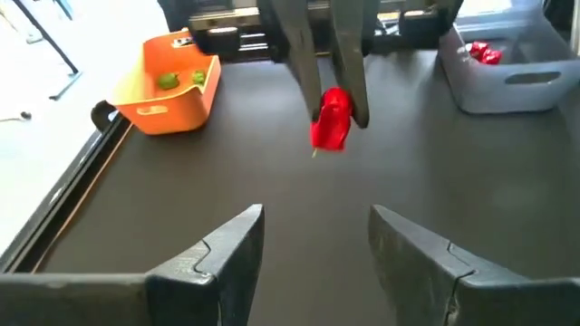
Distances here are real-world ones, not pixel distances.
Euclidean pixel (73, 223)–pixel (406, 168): 45 centimeters.
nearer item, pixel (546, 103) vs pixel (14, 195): Pixel (546, 103).
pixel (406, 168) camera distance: 36 centimeters.
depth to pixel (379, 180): 36 centimeters.
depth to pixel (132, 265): 34 centimeters.
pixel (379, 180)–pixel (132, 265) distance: 31 centimeters.
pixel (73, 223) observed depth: 40 centimeters.
